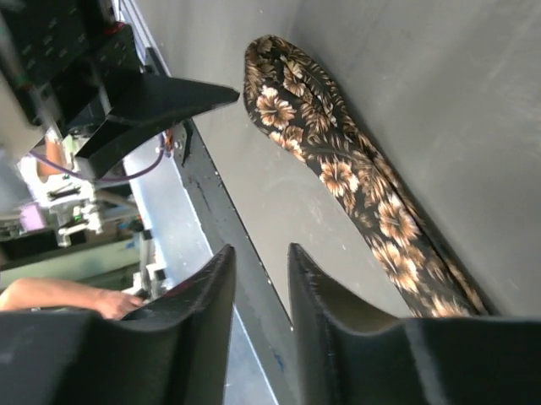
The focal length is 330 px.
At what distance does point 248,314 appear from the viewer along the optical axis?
40.7cm

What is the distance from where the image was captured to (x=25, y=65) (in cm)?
15.4

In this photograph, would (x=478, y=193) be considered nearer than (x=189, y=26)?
Yes

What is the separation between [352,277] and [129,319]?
0.618ft

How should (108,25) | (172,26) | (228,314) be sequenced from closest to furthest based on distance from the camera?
(228,314), (108,25), (172,26)

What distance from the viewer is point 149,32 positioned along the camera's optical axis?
52.9 cm

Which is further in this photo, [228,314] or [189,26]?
[189,26]

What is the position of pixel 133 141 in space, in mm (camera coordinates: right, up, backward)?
(-92, 43, -222)

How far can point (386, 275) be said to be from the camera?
205 millimetres

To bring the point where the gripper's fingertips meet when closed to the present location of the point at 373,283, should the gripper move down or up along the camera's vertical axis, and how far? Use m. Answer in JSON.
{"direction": "down", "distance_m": 0.031}

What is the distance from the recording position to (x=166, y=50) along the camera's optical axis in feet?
1.55

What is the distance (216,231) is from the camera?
441 mm

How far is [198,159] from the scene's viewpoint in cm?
45.0

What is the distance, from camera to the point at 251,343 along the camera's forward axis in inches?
16.54

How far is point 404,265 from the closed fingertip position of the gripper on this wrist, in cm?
8.2

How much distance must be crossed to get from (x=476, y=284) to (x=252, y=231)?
0.23 meters

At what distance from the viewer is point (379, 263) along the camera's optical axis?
0.21 m

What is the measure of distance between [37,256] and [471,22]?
4610 mm

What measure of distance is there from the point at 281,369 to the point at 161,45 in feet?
1.55

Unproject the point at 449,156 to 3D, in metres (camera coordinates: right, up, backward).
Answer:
(0.084, 0.023, -0.155)

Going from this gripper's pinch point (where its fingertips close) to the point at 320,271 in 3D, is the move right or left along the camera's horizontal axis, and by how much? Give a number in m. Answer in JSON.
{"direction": "right", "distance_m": 0.020}

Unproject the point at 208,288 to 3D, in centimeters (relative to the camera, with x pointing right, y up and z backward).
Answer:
(-1.7, -2.3, -9.3)

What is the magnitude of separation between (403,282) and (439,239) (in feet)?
0.10

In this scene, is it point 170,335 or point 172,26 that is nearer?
point 170,335

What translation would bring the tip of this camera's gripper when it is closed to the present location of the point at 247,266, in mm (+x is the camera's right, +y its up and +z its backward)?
(-23, -50, -234)

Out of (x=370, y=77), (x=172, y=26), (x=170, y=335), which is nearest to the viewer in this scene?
(x=170, y=335)

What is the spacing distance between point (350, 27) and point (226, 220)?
0.27 metres
